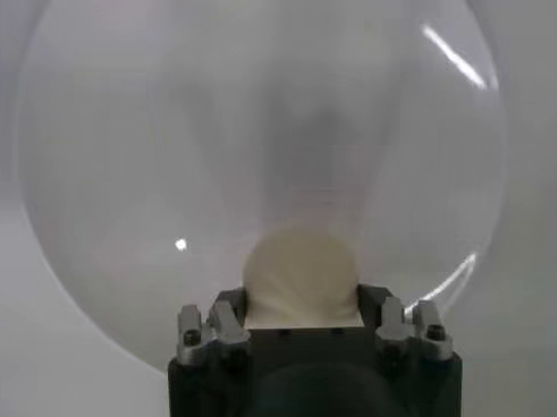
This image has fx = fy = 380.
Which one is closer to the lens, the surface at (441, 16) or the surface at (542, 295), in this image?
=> The surface at (441, 16)
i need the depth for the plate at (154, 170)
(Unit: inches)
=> 10 inches
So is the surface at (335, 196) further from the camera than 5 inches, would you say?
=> Yes
